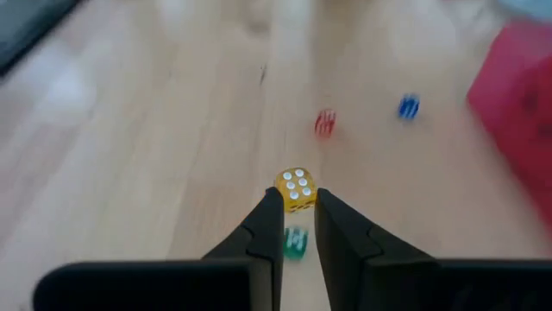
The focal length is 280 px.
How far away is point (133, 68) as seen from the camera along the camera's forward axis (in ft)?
0.881

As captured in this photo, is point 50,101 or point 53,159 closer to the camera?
point 53,159

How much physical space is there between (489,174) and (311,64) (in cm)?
18.4

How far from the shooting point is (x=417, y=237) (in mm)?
181

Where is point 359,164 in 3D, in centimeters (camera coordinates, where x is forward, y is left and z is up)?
(21.4, -6.5, -0.8)

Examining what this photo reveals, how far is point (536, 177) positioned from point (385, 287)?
21.7cm

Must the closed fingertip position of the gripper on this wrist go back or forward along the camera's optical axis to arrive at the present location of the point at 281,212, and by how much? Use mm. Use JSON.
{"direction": "back", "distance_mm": 25}

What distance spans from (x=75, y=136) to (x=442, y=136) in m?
0.298

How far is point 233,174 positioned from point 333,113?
0.346ft

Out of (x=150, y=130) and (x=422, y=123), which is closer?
(x=150, y=130)

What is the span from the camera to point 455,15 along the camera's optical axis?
38.2 centimetres

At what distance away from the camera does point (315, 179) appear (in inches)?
7.99

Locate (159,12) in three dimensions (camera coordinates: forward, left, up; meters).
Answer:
(0.338, 0.141, 0.172)

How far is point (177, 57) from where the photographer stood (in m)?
0.284

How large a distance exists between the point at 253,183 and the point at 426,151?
143mm

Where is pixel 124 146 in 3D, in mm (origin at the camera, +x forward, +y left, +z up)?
(211, 114, 5)

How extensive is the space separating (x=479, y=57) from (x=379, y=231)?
350mm

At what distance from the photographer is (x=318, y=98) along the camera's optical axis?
0.258 metres

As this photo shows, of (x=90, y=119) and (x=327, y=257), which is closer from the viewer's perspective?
(x=327, y=257)

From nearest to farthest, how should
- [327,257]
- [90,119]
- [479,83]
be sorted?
1. [327,257]
2. [90,119]
3. [479,83]

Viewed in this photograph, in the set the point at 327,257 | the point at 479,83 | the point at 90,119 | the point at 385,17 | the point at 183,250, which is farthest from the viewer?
the point at 385,17

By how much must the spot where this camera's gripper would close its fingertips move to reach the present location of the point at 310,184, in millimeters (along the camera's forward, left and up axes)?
(2, -4, 6)

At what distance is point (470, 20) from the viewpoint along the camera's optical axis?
1.231 feet

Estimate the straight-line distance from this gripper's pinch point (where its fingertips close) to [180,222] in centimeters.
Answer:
10.0

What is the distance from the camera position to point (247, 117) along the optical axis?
0.237 meters

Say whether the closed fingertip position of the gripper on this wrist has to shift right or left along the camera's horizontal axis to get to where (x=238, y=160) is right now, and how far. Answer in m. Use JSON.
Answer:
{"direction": "left", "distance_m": 0.037}

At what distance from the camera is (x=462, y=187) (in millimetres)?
206
